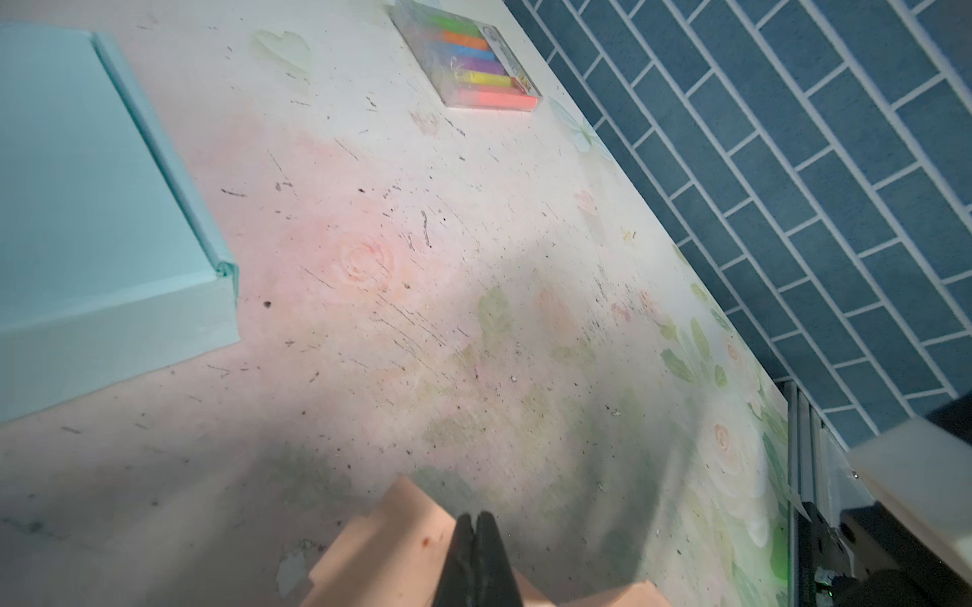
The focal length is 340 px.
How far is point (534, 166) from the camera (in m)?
0.35
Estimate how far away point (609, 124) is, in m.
0.54
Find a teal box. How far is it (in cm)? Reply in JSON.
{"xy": [79, 183], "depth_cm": 10.6}
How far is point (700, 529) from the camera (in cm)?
27.0
